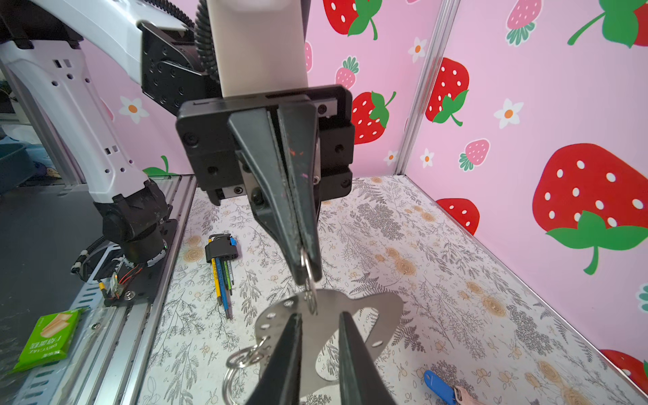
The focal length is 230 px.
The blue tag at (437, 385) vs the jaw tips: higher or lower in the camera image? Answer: lower
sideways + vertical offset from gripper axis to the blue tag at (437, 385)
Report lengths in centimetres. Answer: right by 16.9, then down by 28.1
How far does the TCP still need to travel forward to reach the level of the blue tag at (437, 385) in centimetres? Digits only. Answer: 11.1
